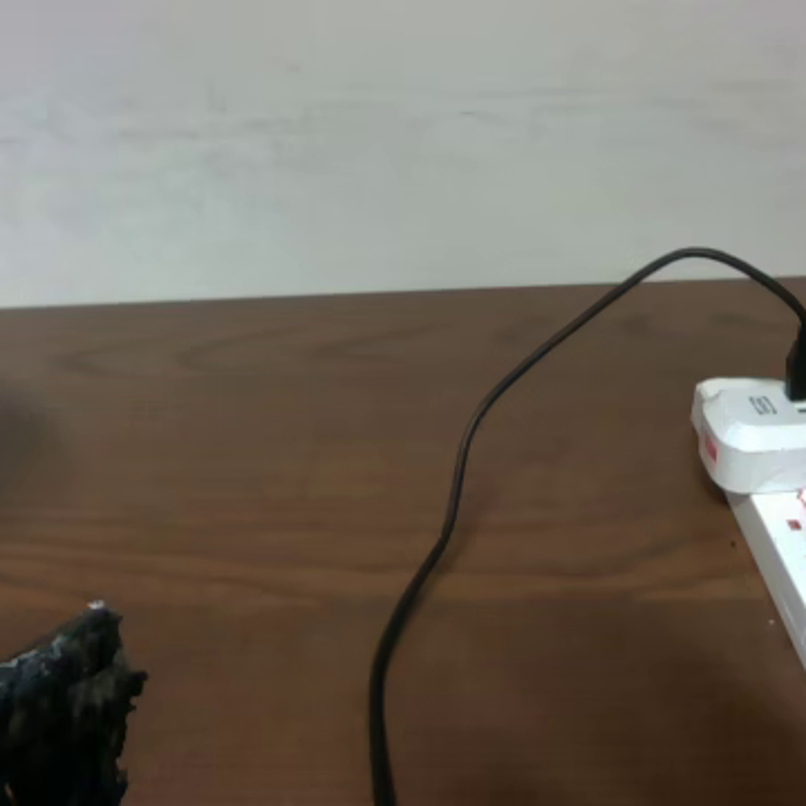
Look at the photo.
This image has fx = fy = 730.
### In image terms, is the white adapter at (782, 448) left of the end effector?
no

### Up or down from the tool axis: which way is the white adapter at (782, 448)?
Down.

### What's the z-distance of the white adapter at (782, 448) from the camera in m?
Approximately 0.323 m.

